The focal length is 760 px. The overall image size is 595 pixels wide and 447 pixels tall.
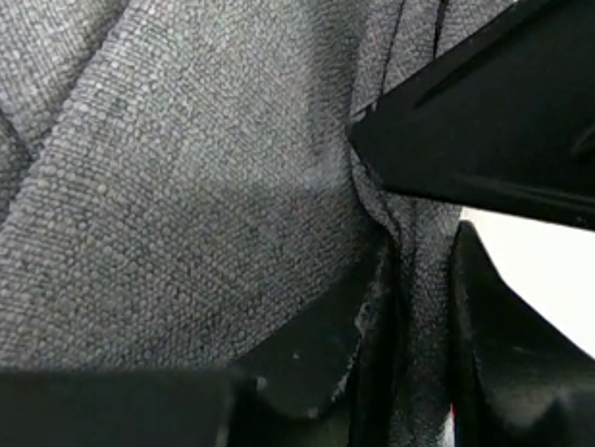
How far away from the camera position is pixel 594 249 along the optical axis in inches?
9.62

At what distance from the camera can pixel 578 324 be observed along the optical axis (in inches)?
9.43

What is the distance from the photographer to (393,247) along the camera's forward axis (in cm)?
13.3

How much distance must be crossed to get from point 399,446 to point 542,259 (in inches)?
4.11

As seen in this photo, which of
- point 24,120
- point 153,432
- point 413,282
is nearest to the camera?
point 153,432

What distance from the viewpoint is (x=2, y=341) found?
0.103 metres

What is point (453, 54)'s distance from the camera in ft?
0.355

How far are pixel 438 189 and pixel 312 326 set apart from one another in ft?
0.099

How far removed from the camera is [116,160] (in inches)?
4.32

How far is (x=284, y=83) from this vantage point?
0.128m

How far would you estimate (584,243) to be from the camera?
238 millimetres

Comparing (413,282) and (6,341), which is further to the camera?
(413,282)

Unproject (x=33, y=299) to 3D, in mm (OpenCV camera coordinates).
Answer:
(-33, 9, 105)

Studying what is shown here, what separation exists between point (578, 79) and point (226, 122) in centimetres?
5.4

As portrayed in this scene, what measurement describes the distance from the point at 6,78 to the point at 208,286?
0.042 meters

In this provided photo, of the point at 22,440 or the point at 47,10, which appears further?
the point at 47,10

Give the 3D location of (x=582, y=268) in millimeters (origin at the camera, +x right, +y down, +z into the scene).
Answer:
(93, 15, 238)

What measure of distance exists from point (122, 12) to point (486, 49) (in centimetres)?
5.3

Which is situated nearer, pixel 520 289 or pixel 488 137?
pixel 488 137

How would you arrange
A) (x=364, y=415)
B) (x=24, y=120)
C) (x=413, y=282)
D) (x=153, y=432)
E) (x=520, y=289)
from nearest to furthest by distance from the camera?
1. (x=153, y=432)
2. (x=364, y=415)
3. (x=24, y=120)
4. (x=413, y=282)
5. (x=520, y=289)

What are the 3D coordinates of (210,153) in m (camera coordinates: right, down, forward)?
(-0.013, -0.011, 0.119)

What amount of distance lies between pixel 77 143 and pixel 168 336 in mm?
32

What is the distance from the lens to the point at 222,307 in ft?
0.408
